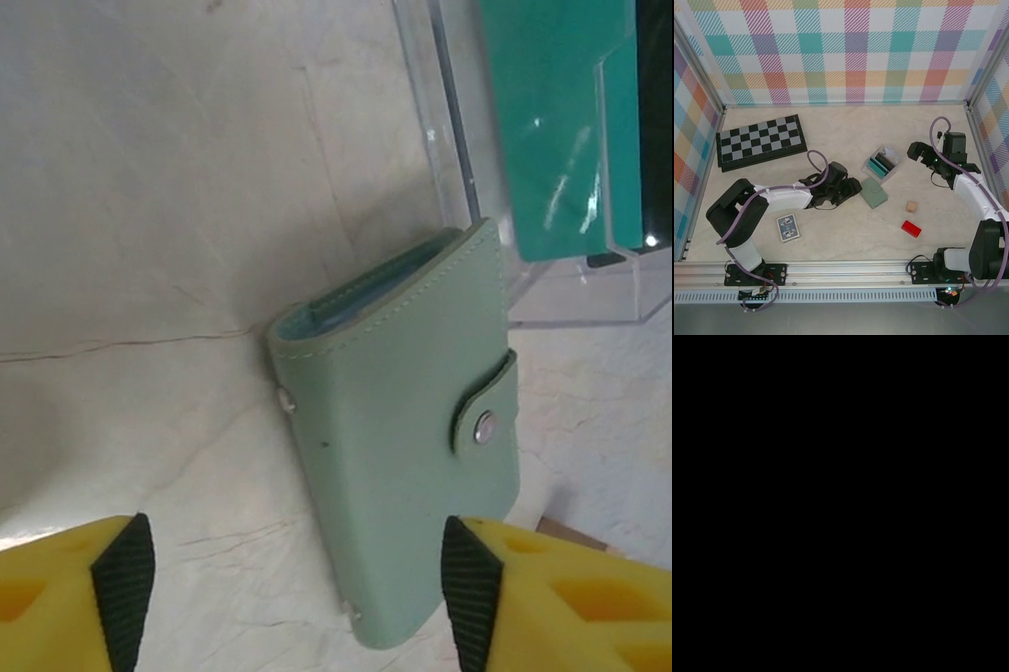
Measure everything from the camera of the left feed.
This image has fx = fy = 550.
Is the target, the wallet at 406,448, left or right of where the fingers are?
right
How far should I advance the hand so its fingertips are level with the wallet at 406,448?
4.4 centimetres
